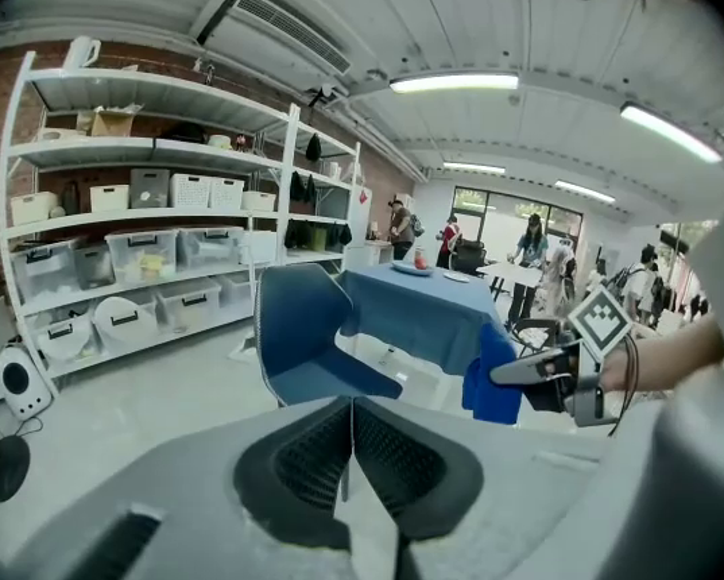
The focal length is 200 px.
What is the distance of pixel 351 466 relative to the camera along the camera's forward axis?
72.2cm

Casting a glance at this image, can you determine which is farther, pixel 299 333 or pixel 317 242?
pixel 317 242

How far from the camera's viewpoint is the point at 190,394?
85.8cm

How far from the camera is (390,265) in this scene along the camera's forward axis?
1162 mm

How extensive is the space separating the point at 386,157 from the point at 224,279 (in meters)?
3.928

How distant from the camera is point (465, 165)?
3546mm

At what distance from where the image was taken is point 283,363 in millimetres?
691

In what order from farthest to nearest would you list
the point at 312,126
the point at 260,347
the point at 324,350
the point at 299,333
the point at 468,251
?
the point at 468,251 → the point at 312,126 → the point at 324,350 → the point at 299,333 → the point at 260,347

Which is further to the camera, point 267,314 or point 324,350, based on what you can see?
point 324,350

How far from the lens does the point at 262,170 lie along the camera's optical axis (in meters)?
1.609

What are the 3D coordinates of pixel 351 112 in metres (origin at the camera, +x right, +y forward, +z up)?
(-0.116, 2.199, 2.343)

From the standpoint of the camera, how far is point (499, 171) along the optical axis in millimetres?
3360

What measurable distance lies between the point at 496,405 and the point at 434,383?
1277 millimetres

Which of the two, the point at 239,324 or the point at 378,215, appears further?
the point at 378,215

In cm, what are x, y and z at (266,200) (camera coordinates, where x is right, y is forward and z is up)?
(-76.2, 146.9, 73.0)

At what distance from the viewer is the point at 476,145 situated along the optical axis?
3058 mm

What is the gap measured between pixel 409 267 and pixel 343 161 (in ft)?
6.966

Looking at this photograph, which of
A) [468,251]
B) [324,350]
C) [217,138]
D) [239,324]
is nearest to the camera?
[324,350]

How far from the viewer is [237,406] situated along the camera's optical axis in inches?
35.16

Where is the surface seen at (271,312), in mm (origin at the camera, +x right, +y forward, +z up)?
(-299, 633, -73)

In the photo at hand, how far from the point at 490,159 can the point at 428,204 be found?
2066 millimetres

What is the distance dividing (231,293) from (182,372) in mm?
681

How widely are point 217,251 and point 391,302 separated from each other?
127.0cm
